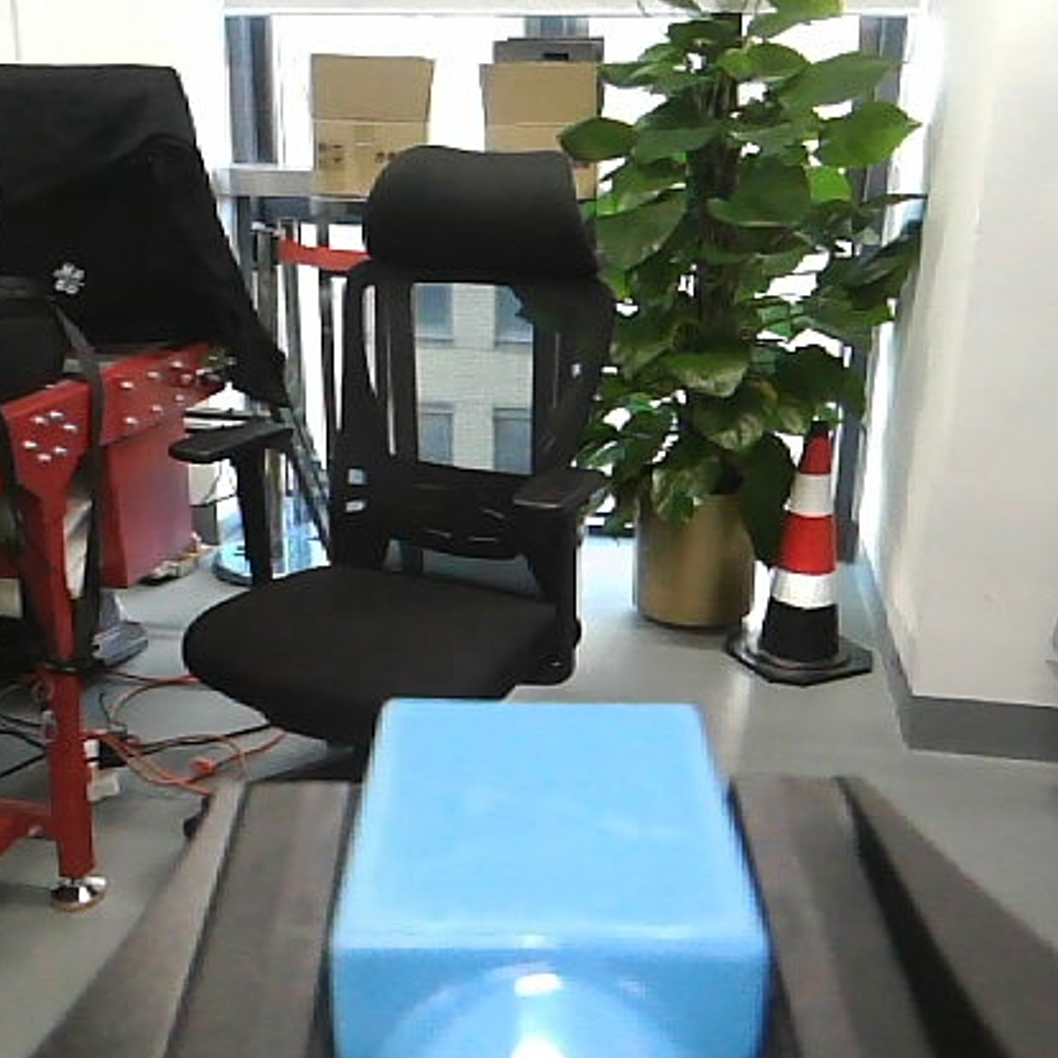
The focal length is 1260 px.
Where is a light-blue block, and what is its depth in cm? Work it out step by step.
Pixel: (549, 939)
Edges: (332, 942), (766, 942)
Apparent size = 766 - 332 = 434 px
Physical size ~ 2.8 cm
Depth = focal length * physical size / apparent size = 1260 * 2.8 / 434 = 8.1 cm
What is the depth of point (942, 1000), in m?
0.080
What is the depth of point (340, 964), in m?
0.081
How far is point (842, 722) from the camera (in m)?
2.371
